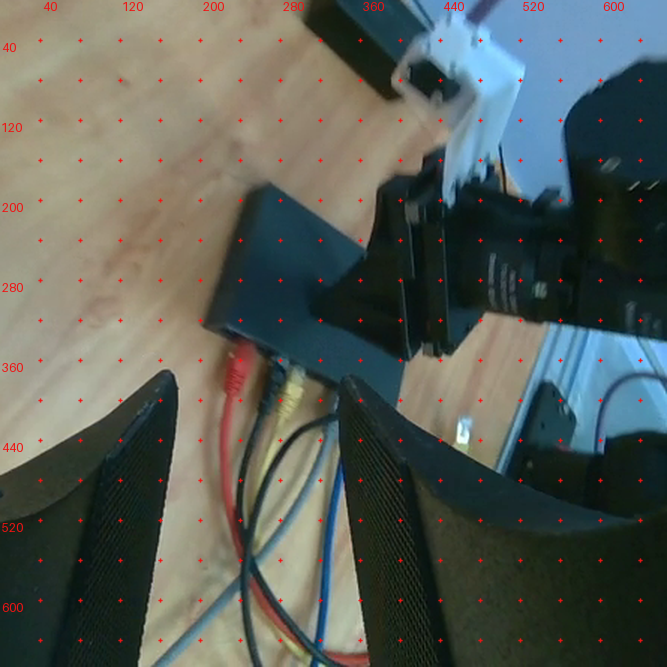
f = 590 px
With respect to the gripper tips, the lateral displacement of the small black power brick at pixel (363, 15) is 3 inches right.
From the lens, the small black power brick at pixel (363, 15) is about 17 inches away.
